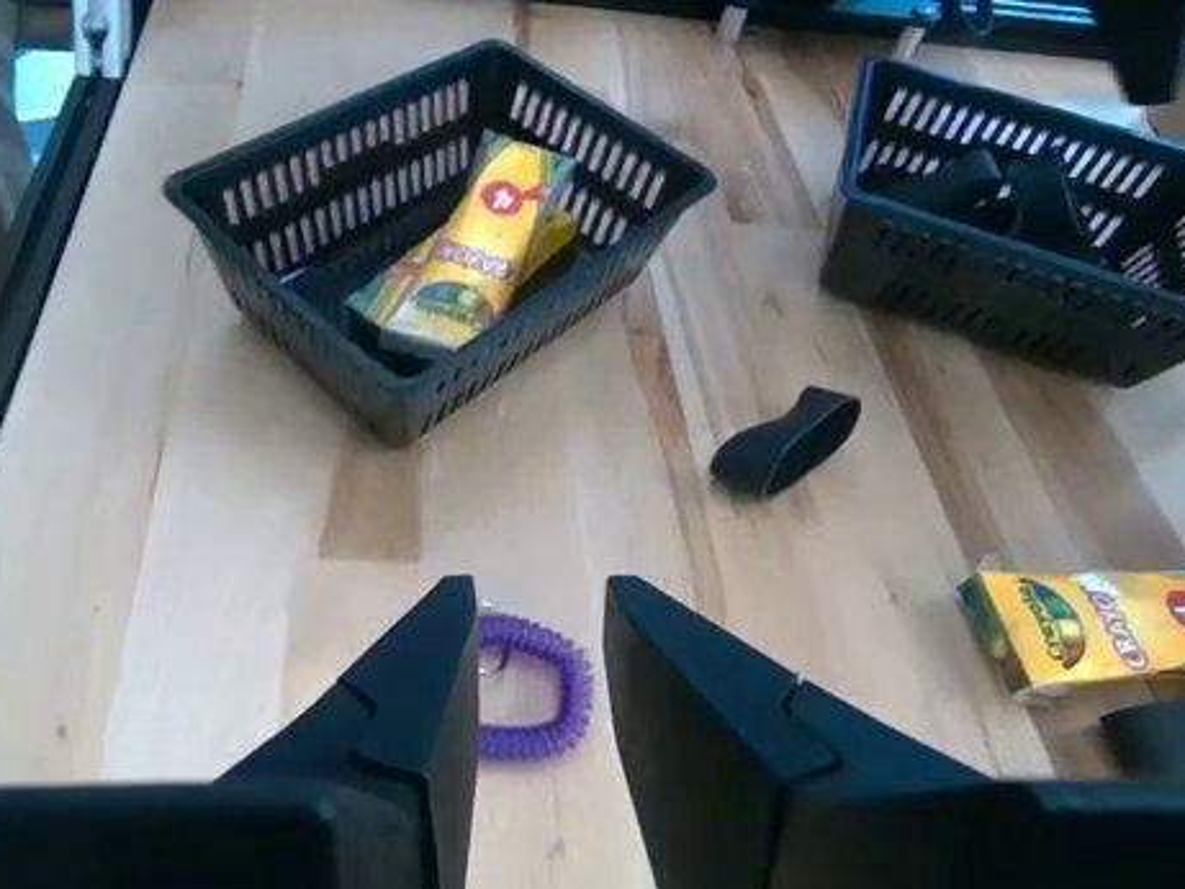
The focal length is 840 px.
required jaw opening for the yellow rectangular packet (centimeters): 3.3
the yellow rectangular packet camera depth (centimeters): 28.0
